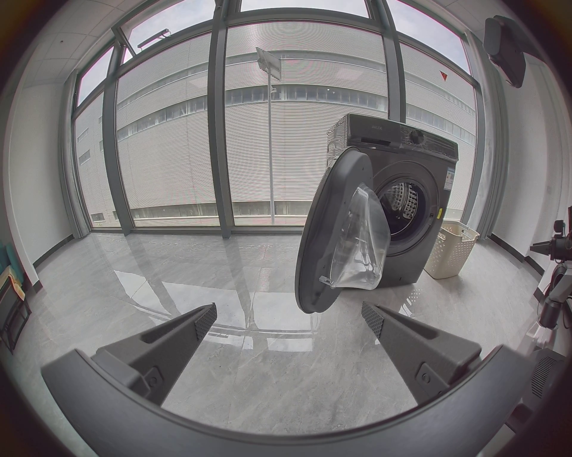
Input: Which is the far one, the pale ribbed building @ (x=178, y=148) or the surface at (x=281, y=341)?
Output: The pale ribbed building @ (x=178, y=148)
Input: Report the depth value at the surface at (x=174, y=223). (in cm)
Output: Approximately 149.4 cm
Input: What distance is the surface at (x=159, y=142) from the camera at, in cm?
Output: Approximately 110.8 cm
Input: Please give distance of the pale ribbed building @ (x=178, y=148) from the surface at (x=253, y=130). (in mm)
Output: Approximately 717 mm
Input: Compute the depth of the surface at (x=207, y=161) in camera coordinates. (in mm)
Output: Approximately 1197 mm
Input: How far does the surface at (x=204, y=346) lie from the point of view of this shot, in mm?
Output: Approximately 503 mm
